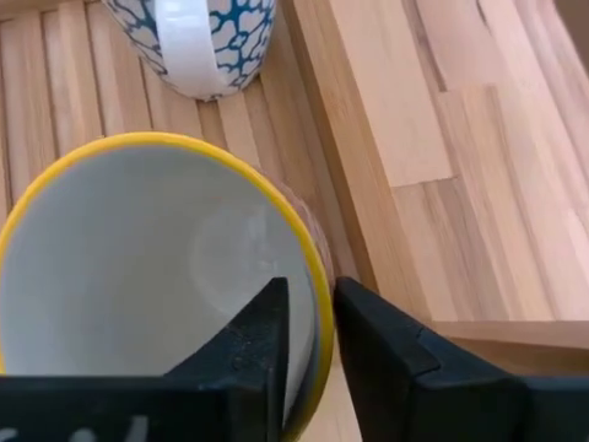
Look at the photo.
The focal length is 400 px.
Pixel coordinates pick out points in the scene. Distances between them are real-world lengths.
| distance point 319,171 to point 66,139 | 14.0 cm |
| point 384,262 → point 491,139 length | 10.0 cm |
| point 1,220 / point 215,422 distance | 22.1 cm |
